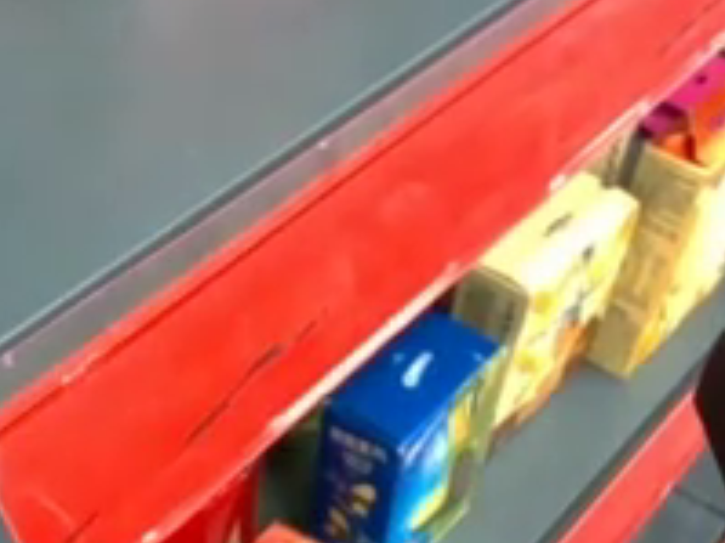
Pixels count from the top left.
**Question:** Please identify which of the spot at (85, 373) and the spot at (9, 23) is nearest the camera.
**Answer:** the spot at (85, 373)

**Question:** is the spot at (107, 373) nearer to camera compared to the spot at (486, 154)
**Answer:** yep

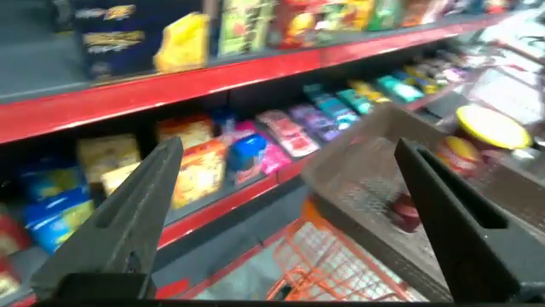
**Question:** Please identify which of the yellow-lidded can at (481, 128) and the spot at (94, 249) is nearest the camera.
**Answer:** the spot at (94, 249)

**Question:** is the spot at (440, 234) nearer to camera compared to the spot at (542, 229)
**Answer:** yep

